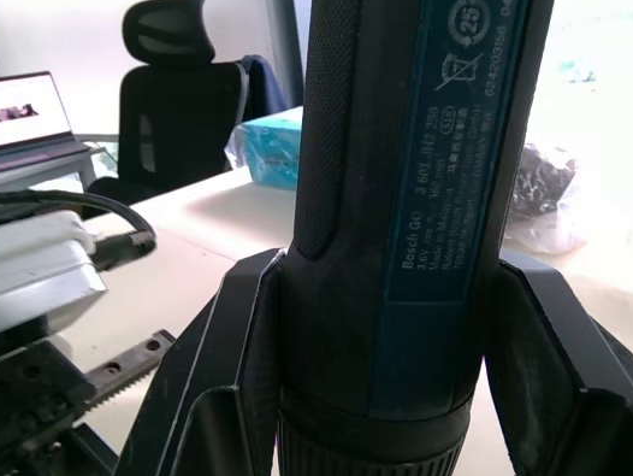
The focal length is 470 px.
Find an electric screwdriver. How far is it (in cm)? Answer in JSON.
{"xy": [425, 46], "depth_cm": 6.0}
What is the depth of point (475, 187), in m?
0.066
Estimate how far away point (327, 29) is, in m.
0.065
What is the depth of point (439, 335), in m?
0.075
